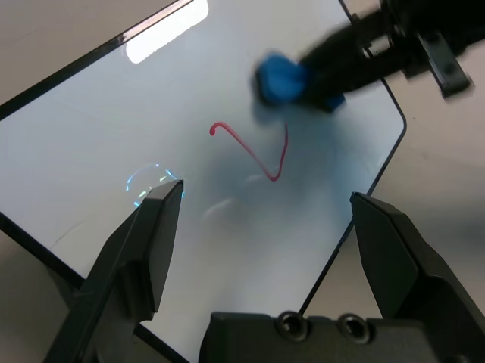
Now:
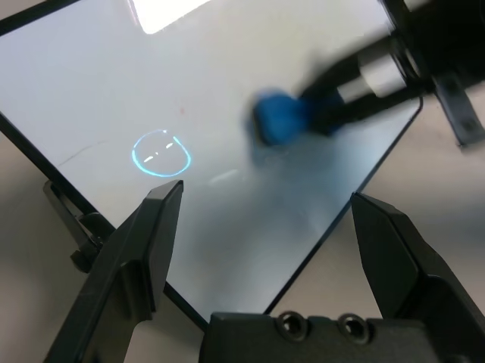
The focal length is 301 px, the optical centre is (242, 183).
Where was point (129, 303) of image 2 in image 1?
on the gripper
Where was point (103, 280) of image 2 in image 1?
on the gripper
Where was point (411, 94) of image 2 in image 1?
moved
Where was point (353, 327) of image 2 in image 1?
on the gripper
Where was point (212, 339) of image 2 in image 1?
on the gripper
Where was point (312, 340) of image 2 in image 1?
on the gripper
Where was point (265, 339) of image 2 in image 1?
on the gripper
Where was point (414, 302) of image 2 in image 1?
on the gripper
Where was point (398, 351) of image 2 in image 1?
on the gripper
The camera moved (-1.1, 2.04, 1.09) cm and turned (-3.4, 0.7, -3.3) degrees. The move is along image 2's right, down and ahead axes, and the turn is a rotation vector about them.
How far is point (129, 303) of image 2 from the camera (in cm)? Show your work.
In image 1: it moves with the camera, so can't triangulate
Estimated depth: about 8.1 cm
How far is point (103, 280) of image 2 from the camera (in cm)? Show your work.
In image 1: it moves with the camera, so can't triangulate
Estimated depth: about 7.1 cm
